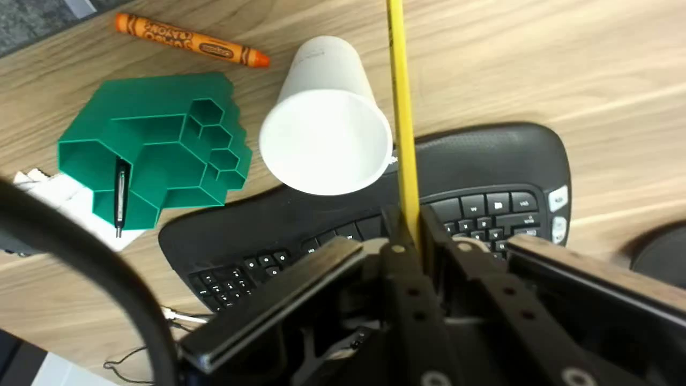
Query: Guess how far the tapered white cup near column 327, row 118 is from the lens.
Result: 240 mm
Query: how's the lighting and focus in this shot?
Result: it's brightly and fairly evenly lit, with the image a little soft but clear enough to make things out.
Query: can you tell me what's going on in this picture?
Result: a black gripper is holding a long yellow stick-like object over a wood-look desk with a black keyboard, a white cup, a green hexagonal organizer and an orange crayon.
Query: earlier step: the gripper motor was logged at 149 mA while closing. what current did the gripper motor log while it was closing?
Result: it logged 149 mA.
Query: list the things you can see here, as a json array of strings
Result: ["white cup", "black keyboard", "green hexagonal organizer", "black pen", "orange crayon", "long yellow stick-like object", "black gripper", "black cable"]
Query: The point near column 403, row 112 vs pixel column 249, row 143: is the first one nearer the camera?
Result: Yep
